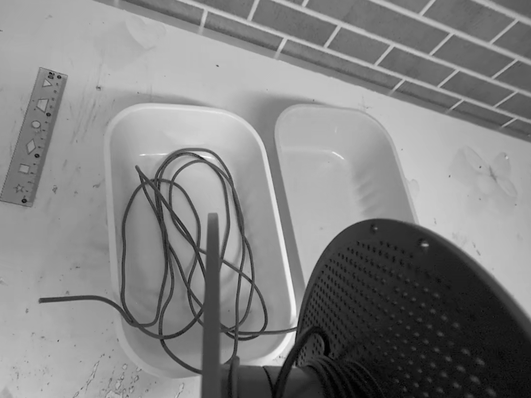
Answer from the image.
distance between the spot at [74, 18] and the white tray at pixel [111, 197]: 273mm
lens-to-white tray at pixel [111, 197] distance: 273mm
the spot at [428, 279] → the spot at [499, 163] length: 657mm
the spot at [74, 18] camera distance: 416mm
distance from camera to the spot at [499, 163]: 661mm
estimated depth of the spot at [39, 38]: 385mm
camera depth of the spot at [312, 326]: 170mm
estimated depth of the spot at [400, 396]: 105mm
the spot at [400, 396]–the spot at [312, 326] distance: 68mm
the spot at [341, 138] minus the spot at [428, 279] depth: 373mm
